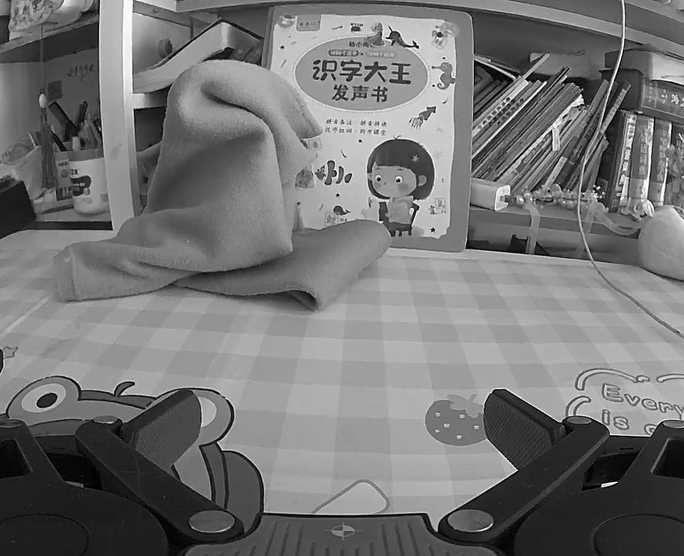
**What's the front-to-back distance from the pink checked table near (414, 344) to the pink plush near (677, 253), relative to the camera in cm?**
~10.6 centimetres

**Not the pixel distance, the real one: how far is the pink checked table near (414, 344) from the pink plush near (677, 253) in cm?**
~35.5 centimetres

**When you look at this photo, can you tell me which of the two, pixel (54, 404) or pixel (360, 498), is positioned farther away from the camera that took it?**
pixel (54, 404)

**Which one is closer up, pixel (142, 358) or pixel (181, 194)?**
pixel (142, 358)

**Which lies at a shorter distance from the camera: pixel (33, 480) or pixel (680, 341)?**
pixel (33, 480)

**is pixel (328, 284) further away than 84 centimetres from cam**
no

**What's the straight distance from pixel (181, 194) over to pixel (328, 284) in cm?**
~15.1 centimetres

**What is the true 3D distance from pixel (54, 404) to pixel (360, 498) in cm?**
~18.1 centimetres

